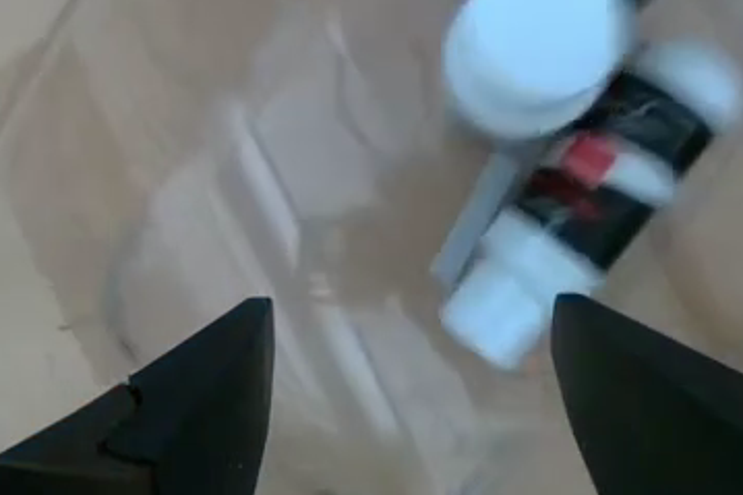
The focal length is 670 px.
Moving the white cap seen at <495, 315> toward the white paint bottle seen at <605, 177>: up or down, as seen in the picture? up
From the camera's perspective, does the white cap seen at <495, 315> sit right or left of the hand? right
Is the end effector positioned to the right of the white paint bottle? Nope
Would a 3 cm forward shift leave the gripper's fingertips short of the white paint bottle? Yep
